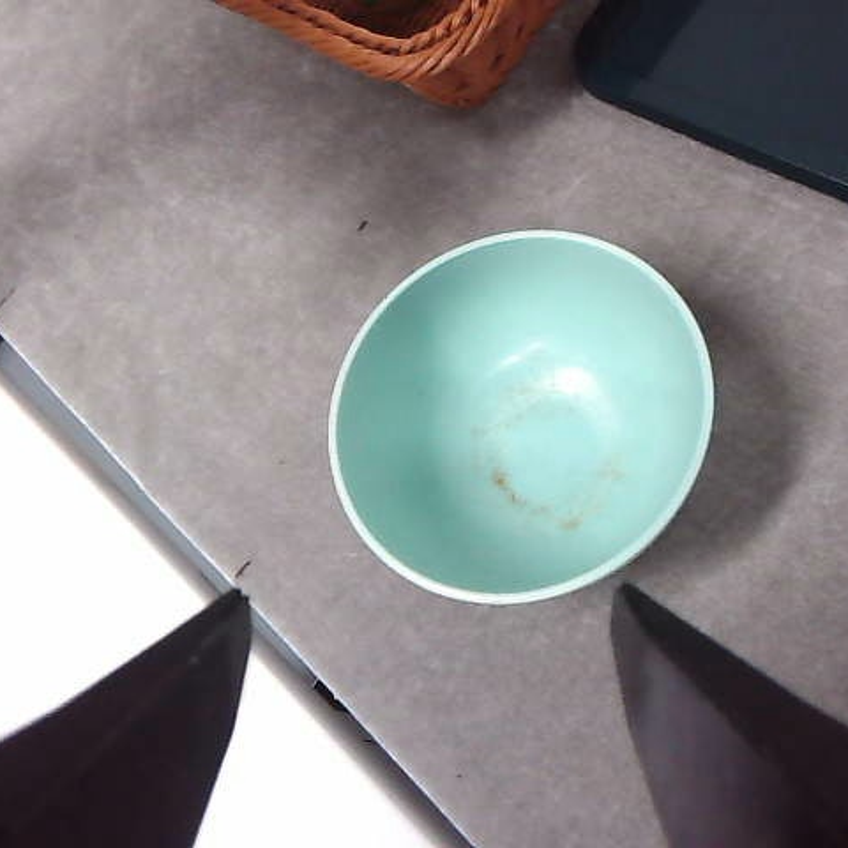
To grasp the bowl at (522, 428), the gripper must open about 12 centimeters.
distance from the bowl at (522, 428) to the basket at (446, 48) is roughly 14 centimeters
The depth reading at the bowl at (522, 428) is 30 centimeters.
